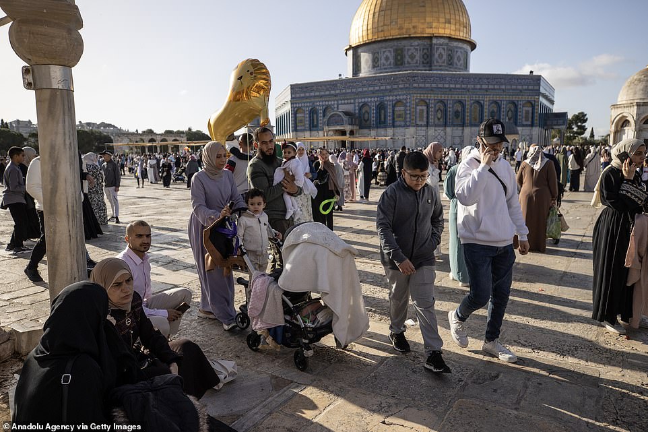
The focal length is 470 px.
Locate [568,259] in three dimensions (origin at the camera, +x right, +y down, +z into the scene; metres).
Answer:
(3.22, 0.58, 6.16)

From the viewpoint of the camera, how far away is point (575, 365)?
10.6ft

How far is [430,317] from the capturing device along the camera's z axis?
3168 millimetres

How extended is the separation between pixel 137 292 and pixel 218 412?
0.85 meters

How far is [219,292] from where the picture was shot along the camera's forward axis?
155 inches

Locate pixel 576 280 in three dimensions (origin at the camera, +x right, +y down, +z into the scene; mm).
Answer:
(2834, 724, 5227)

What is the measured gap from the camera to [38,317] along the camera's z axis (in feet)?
14.0

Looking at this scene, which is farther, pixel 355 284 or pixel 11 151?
pixel 11 151

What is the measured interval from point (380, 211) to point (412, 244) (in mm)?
314

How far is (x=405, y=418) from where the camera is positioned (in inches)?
102

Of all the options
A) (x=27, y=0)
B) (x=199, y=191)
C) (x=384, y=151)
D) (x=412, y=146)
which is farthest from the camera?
(x=412, y=146)

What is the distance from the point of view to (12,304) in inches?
183

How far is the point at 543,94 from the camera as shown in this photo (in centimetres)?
3988

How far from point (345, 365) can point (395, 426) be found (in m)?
0.79

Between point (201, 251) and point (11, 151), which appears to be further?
point (11, 151)

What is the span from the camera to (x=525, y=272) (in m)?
5.58

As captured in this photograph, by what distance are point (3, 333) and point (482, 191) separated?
11.6 ft

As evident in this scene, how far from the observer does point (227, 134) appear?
223 inches

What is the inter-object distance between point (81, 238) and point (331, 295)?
1.69 metres

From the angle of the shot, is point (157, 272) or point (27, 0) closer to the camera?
point (27, 0)

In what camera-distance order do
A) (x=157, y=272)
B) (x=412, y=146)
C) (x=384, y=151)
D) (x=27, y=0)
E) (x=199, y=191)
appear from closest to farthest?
1. (x=27, y=0)
2. (x=199, y=191)
3. (x=157, y=272)
4. (x=384, y=151)
5. (x=412, y=146)

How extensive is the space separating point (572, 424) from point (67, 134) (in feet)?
11.1

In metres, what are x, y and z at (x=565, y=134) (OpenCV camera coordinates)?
(27.08, -9.14, 52.31)
